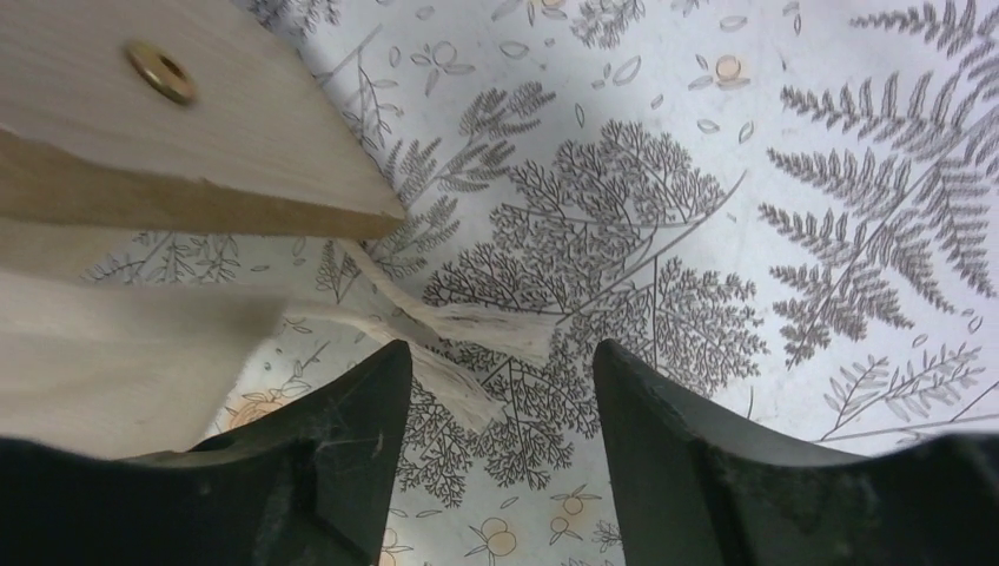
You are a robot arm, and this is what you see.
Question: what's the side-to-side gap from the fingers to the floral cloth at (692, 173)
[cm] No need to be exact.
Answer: right 6

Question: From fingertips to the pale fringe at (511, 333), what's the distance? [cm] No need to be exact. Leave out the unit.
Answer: 3

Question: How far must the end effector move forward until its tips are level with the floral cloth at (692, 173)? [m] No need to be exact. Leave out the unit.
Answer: 0.06

